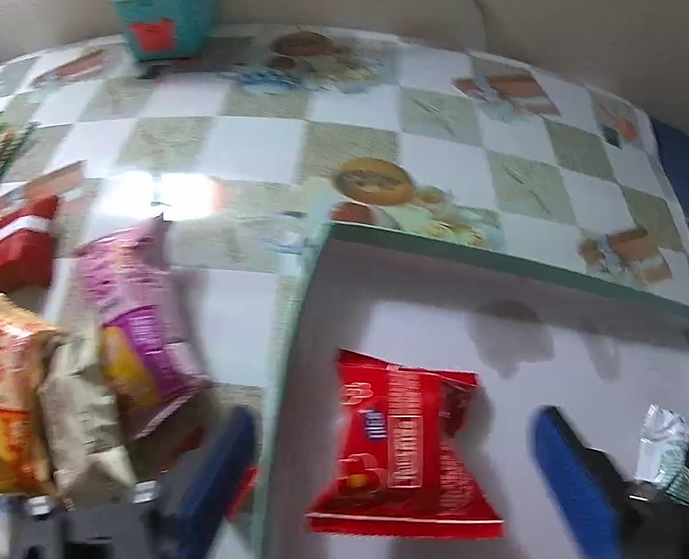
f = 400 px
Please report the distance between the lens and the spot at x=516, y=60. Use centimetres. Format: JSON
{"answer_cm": 33.2}

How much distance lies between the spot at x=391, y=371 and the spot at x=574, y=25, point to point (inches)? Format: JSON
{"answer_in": 15.4}

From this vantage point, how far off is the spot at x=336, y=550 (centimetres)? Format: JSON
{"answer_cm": 15.0}

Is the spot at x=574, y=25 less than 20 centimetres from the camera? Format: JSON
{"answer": false}

